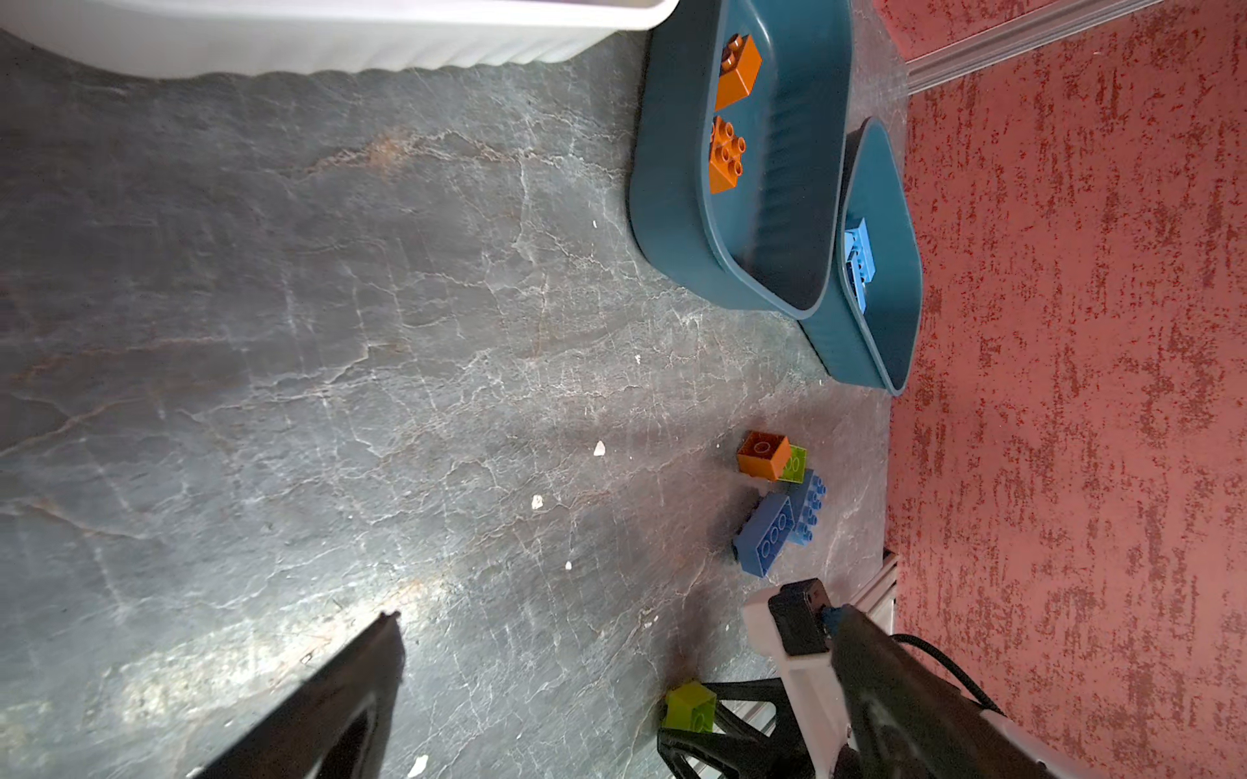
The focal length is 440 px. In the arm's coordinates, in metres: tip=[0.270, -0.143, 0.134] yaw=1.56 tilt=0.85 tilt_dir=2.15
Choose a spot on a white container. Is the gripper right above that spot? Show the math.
White container: pixel (162, 39)
Where the gripper would land: (406, 509)
Offset right in the picture ≈ -0.066 m
Offset up in the picture ≈ 0.126 m
Picture right, in the arm's axes = (cos(yaw), sin(yaw)) = (cos(1.56), sin(1.56)) = (0.011, 1.000)
Picture up, in the arm's axes = (-sin(yaw), cos(yaw)) = (-1.000, 0.011)
Move = offset right × picture right + offset up × picture up = -0.066 × (0.011, 1.000) + 0.126 × (-1.000, 0.011) = (-0.127, -0.065) m
Goal = tip + move = (0.270, -0.143) + (-0.127, -0.065) = (0.143, -0.208) m
Distance to move = √((-0.127)² + (-0.065)²) = 0.143 m
Lined up (within 0.02 m)? 0.143 ≥ 0.02, so no
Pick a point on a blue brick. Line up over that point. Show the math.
Blue brick: pixel (764, 533)
Where the gripper would land: (406, 509)
Offset right in the picture ≈ 0.267 m
Offset up in the picture ≈ -0.071 m
Picture right, in the arm's axes = (cos(yaw), sin(yaw)) = (cos(1.56), sin(1.56)) = (0.011, 1.000)
Picture up, in the arm's axes = (-sin(yaw), cos(yaw)) = (-1.000, 0.011)
Move = offset right × picture right + offset up × picture up = 0.267 × (0.011, 1.000) + (-0.071) × (-1.000, 0.011) = (0.074, 0.266) m
Goal = tip + move = (0.270, -0.143) + (0.074, 0.266) = (0.344, 0.123) m
Distance to move = √(0.074² + 0.266²) = 0.276 m
Lined up before the move (within 0.02 m)? 0.276 ≥ 0.02, so no
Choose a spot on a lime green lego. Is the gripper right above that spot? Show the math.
Lime green lego: pixel (690, 702)
Where the gripper would land: (406, 509)
Offset right in the picture ≈ 0.180 m
Offset up in the picture ≈ -0.162 m
Picture right, in the arm's axes = (cos(yaw), sin(yaw)) = (cos(1.56), sin(1.56)) = (0.011, 1.000)
Picture up, in the arm's axes = (-sin(yaw), cos(yaw)) = (-1.000, 0.011)
Move = offset right × picture right + offset up × picture up = 0.180 × (0.011, 1.000) + (-0.162) × (-1.000, 0.011) = (0.164, 0.178) m
Goal = tip + move = (0.270, -0.143) + (0.164, 0.178) = (0.434, 0.035) m
Distance to move = √(0.164² + 0.178²) = 0.242 m
Lined up (within 0.02 m)? 0.242 ≥ 0.02, so no
